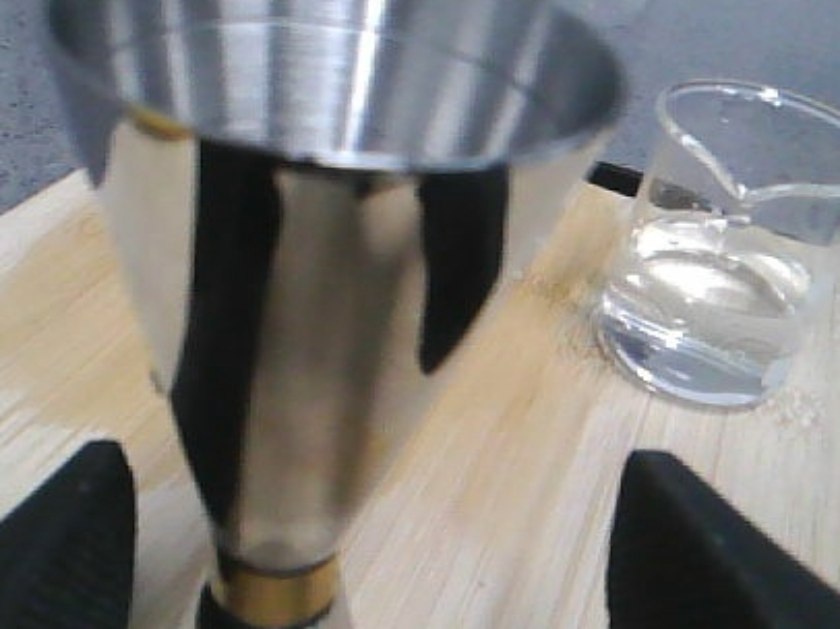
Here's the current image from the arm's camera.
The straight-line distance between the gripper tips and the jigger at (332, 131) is 47 millimeters.
